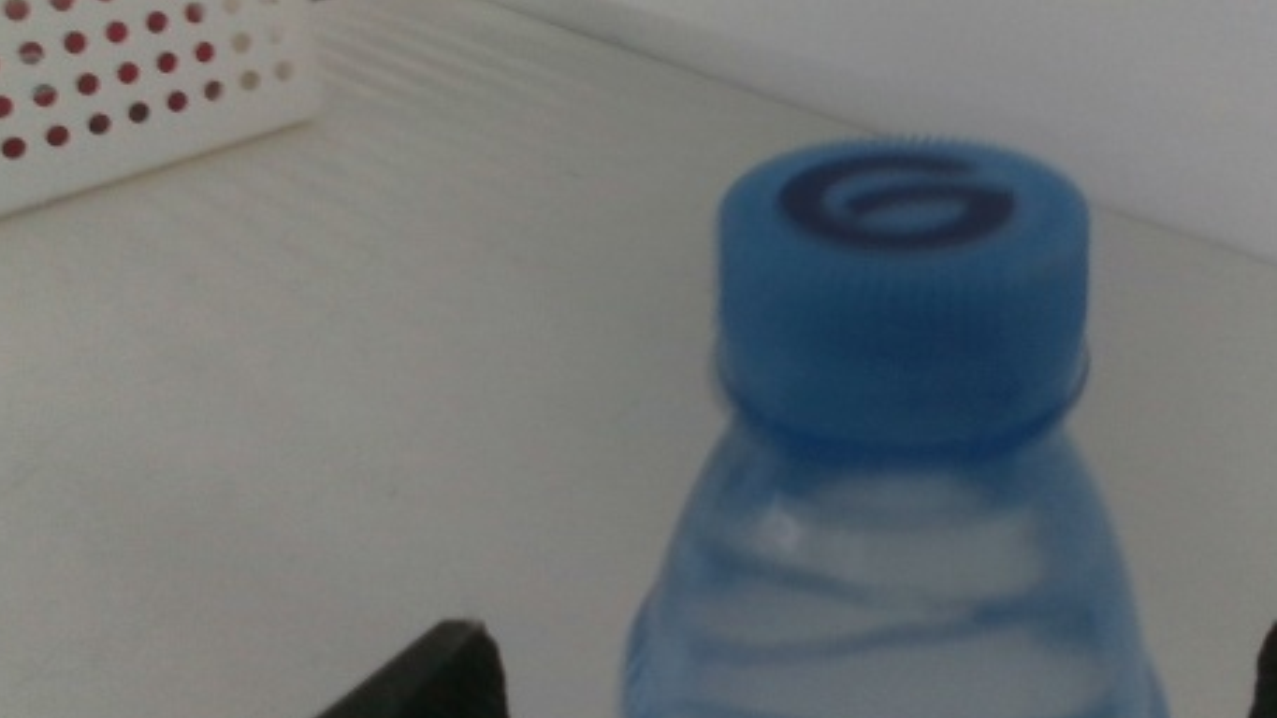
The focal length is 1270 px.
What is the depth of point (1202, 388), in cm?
38.5
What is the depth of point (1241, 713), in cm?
27.7
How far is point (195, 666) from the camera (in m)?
0.29
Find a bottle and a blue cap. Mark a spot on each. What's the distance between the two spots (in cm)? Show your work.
Bottle: at (891, 699), depth: about 28.0 cm
Blue cap: at (905, 242), depth: about 45.0 cm
Gap in the image plane: about 11.8 cm
Depth gap = 45.0 - 28.0 = 17.0 cm
Straight-line distance = sqrt(gap in the image plane^2 + depth gap^2) = sqrt(11.8^2 + 17.0^2) = 20.7 cm
